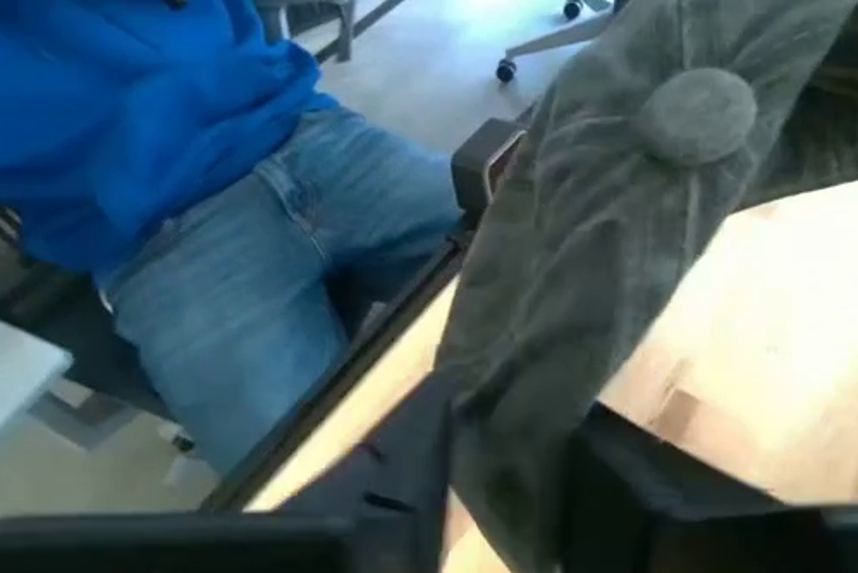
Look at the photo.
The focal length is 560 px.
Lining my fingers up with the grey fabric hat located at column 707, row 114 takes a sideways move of 29 mm to the right.
